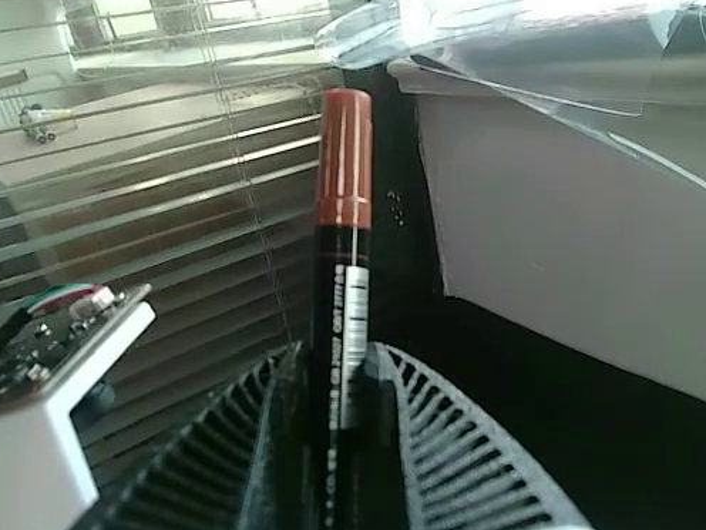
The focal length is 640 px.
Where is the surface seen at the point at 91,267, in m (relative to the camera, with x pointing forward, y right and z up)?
(0.563, -0.224, -0.002)

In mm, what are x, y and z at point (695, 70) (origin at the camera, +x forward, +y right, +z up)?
(385, 209, 119)

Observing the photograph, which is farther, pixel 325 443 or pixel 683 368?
pixel 683 368

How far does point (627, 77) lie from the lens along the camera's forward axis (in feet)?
1.383

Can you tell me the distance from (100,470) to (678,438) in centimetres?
50.9

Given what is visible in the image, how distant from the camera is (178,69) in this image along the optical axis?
557 millimetres

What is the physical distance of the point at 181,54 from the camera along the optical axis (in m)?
0.555

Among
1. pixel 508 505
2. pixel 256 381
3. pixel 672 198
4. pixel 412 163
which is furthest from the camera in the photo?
pixel 412 163

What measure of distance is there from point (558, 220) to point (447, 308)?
0.219 meters

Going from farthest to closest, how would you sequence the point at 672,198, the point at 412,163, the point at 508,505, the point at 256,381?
the point at 412,163 → the point at 672,198 → the point at 256,381 → the point at 508,505

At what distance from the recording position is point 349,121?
14.0 cm

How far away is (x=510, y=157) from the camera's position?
609 mm

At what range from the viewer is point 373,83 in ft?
2.130

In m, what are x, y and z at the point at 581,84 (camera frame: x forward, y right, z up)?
(0.450, 0.162, 0.128)

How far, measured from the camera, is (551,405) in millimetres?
572

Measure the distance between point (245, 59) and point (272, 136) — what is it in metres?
0.073

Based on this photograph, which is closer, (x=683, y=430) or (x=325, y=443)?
(x=325, y=443)

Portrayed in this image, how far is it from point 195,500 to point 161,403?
1.856 ft

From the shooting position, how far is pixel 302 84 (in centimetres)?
61.2

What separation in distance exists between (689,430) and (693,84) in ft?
0.914

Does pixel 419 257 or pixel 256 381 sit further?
pixel 419 257

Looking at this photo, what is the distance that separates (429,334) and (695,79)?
405mm

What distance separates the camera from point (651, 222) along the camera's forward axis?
50.1 cm
